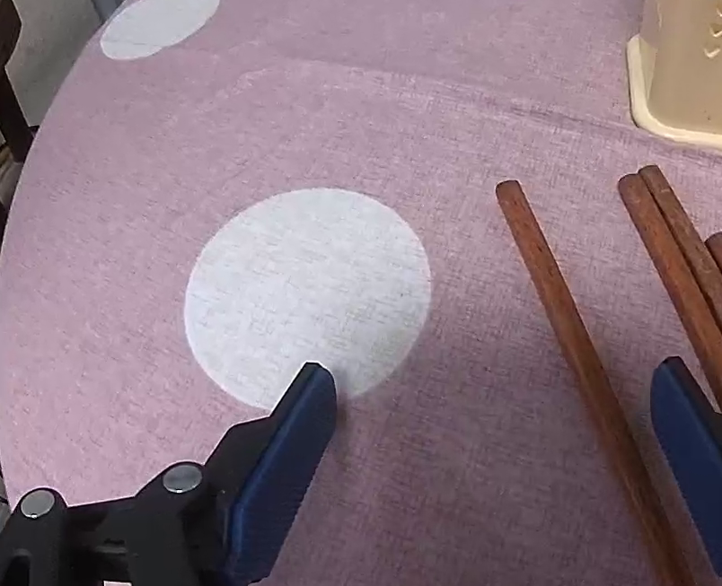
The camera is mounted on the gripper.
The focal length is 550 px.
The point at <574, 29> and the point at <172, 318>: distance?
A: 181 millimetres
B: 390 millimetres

A

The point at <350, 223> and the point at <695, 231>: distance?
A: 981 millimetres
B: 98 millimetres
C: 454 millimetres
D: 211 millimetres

B

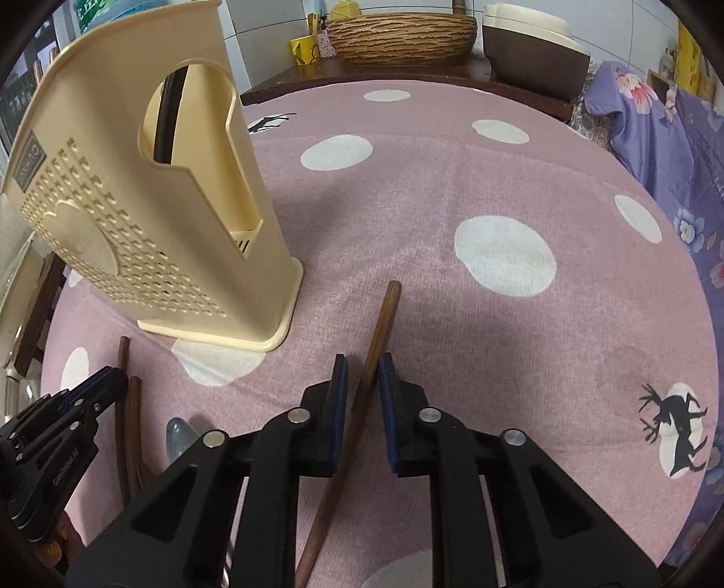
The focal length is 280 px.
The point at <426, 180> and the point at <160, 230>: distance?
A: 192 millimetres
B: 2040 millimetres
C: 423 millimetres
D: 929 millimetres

A

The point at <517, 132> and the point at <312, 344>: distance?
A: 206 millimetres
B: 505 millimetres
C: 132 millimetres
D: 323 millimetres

D

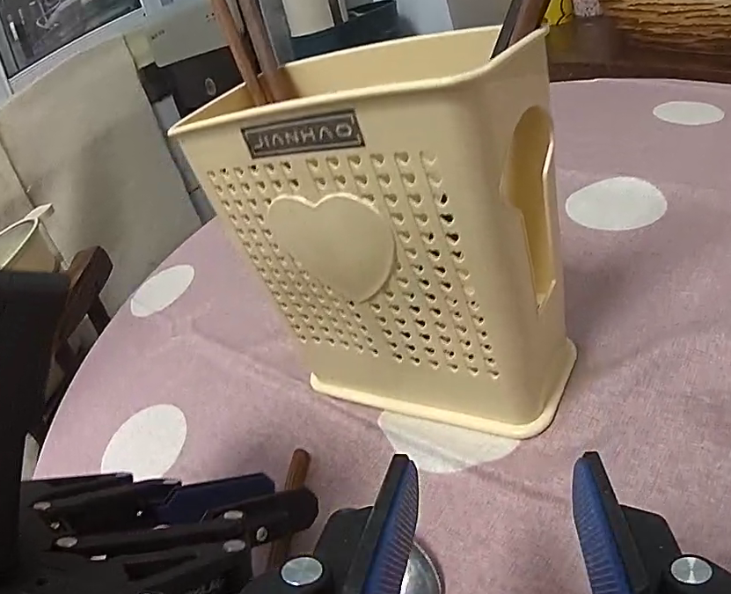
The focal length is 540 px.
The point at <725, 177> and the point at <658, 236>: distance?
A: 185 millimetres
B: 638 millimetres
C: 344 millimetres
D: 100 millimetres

D

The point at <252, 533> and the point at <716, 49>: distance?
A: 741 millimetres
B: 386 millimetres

A

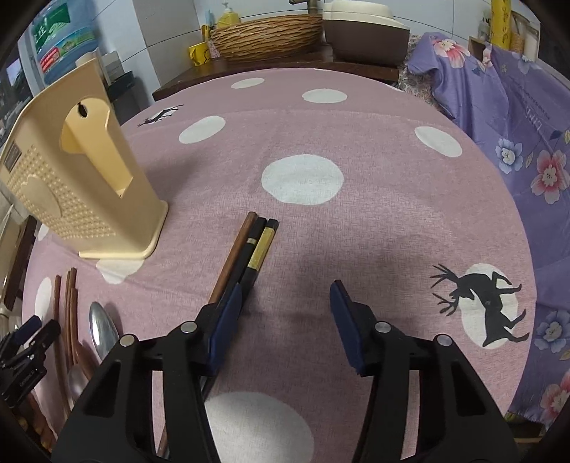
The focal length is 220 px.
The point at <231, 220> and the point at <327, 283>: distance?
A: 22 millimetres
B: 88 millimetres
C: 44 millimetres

B

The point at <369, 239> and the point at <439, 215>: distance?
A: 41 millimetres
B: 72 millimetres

B

